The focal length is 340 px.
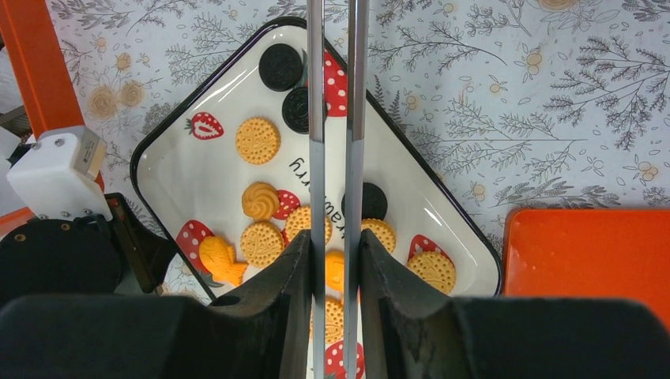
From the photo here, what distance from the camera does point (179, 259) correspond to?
39.3cm

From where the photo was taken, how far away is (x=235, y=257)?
37.8cm

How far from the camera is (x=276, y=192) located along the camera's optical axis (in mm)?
364

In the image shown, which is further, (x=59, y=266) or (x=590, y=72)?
(x=590, y=72)

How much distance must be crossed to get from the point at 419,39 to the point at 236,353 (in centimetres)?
34.8

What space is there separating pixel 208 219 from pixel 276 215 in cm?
8.2

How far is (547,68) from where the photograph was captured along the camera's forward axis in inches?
12.37

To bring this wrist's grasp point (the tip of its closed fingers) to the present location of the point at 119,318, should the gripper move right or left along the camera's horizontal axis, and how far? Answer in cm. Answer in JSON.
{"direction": "left", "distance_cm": 2.0}

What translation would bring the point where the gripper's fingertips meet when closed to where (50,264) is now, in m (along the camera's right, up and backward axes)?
(-0.147, -0.018, -0.024)

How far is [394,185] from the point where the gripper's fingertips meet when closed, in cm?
20.3

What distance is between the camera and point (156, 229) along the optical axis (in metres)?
0.396

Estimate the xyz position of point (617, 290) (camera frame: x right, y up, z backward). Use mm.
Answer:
(255, -89, -309)

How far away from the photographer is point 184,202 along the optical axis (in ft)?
1.271

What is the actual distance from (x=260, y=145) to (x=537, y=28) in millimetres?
290

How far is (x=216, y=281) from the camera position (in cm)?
37.9

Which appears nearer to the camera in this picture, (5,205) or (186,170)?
(186,170)

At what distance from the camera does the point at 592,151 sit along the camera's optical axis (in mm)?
311

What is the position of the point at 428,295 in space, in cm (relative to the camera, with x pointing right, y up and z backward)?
(2.0, -2.3, -7.6)

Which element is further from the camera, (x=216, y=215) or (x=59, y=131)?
(x=216, y=215)

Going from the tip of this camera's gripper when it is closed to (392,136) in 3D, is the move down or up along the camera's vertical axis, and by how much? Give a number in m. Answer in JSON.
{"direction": "up", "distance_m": 0.075}

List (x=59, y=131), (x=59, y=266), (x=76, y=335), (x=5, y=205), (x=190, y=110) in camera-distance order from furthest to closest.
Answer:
(x=5, y=205), (x=190, y=110), (x=59, y=131), (x=59, y=266), (x=76, y=335)

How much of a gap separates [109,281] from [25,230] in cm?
4.8

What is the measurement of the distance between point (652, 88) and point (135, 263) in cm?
47.4

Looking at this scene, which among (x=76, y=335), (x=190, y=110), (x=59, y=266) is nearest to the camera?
(x=76, y=335)

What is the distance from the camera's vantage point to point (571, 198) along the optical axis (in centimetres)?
31.6

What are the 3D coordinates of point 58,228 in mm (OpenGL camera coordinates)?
(-153, -19, -184)

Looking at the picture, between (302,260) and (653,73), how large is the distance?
1.217 feet
